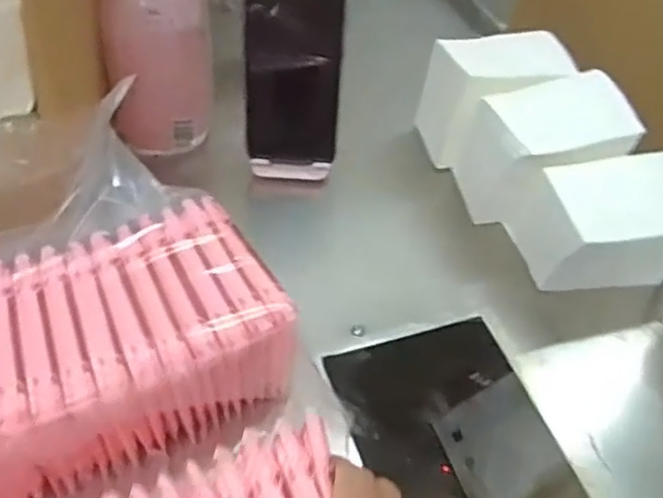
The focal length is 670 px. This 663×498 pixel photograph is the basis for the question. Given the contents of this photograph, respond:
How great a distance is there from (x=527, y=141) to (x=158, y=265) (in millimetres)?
261

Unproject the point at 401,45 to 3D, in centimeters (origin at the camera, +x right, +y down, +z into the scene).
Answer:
(7.5, -21.9, 72.2)

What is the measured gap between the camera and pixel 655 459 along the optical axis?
428 millimetres

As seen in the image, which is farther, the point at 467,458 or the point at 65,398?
the point at 467,458

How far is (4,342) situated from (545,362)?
13.58 inches

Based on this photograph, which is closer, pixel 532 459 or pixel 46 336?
pixel 46 336

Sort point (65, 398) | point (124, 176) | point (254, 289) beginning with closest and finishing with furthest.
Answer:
point (65, 398) → point (254, 289) → point (124, 176)

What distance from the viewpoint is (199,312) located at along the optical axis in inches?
15.35

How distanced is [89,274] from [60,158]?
8.3 centimetres

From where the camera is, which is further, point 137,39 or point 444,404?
point 444,404

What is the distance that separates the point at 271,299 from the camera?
0.402m

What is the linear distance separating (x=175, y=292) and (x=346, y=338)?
14.1 centimetres

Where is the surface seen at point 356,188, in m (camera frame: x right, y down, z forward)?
(0.022, -0.054, 0.598)

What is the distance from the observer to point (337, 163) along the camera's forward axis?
609 millimetres

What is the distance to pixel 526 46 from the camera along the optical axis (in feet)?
1.835

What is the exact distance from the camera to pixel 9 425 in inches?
12.96

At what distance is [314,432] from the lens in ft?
1.127

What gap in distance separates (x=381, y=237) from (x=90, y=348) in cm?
27.5

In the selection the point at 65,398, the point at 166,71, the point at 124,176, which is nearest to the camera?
the point at 65,398

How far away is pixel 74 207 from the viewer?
1.479 ft

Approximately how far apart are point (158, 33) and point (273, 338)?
25.7 cm

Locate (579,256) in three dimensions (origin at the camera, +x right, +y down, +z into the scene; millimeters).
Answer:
(168, 5, 460)

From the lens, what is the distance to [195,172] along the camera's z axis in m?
0.582
